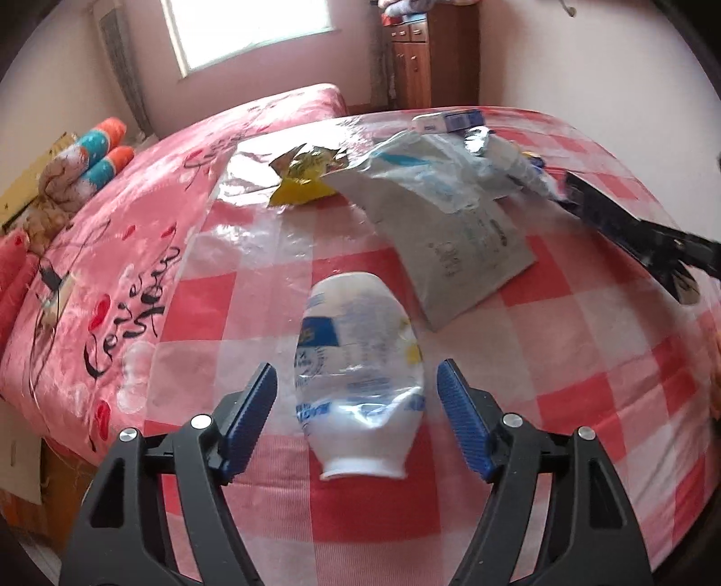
- Is the spot at pixel column 259, row 288 less than 12 centimeters from the camera? Format: JSON
- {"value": false}
- Calculate the distance from the small blue-and-white box at column 449, row 121 to the yellow snack wrapper at column 302, row 181. Report lengths in cm. No need to be exact. Format: JSON
- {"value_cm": 18}
- Find the distance between the yellow snack wrapper at column 302, row 181 and the camera. Report lengths in cm. No need to be exact. Format: JSON
- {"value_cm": 21}
- Depth check: is the small blue-and-white box at column 449, row 121 in front of the large grey-white bag at column 455, row 230 from the camera's point of view? Format: JSON
- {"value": false}
- Report the depth value at the white pouch at column 357, row 384. Report lengths in cm. No need to be exact. Format: JSON
- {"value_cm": 10}
- Quick sanity check: the red-and-white checked cover at column 562, row 361 more than 20 centimeters out from the camera? Format: JSON
- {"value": false}
- What's the camera's distance to the spot at pixel column 214, row 363? Report lengths in cm. No need to be exact. Format: JSON
- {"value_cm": 14}
- More than 7 centimeters between the camera and the spot at pixel column 355, row 297? Format: JSON
- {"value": true}
